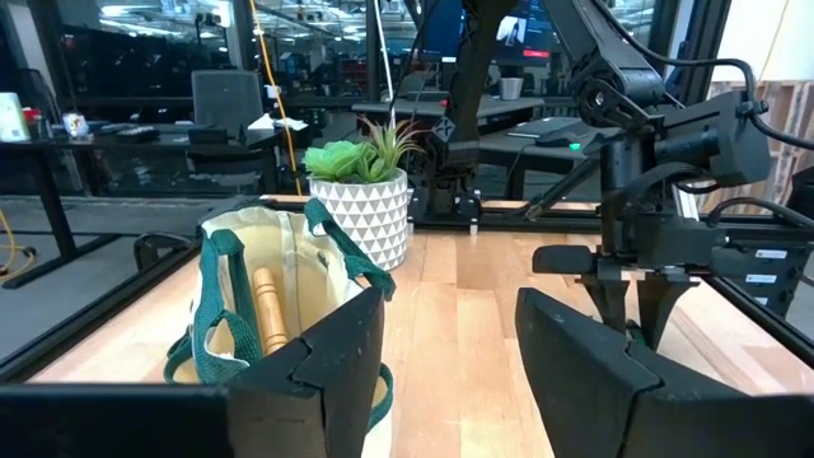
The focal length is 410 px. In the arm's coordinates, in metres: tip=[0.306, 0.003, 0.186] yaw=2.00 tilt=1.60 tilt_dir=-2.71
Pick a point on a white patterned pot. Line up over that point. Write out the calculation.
White patterned pot: at (365, 205)
Going straight down, the gripper lands: below the image
Gap right in the image ≈ -0.068 m
Gap up in the image ≈ 0.407 m
Image right, in the arm's axes = (cos(yaw), sin(yaw)) = (cos(2.00), sin(2.00)) = (-0.416, 0.909)
Image up, in the arm's axes = (-sin(yaw), cos(yaw)) = (-0.909, -0.416)
Move = gap right × image right + gap up × image up = -0.068 × (-0.416, 0.909) + 0.407 × (-0.909, -0.416) = (-0.342, -0.231) m
New position = tip + move = (0.306, 0.003) + (-0.342, -0.231) = (-0.036, -0.228) m
Length of the move = √((-0.342)² + (-0.231)²) = 0.413 m
Lined up before the move (within 0.02 m)? 0.413 ≥ 0.02, so no
